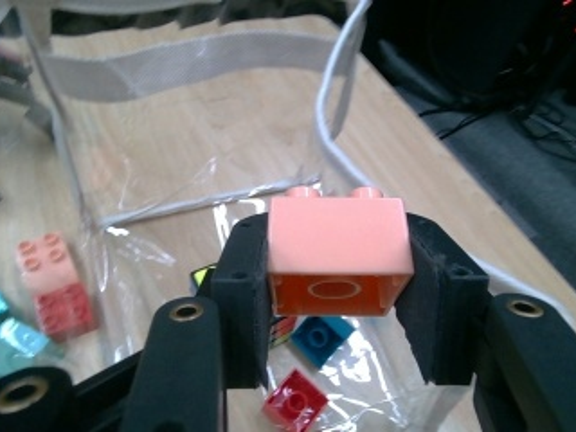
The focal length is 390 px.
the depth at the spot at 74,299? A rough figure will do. 27 cm
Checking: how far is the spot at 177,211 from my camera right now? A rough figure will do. 35 cm
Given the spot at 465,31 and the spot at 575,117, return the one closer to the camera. The spot at 465,31
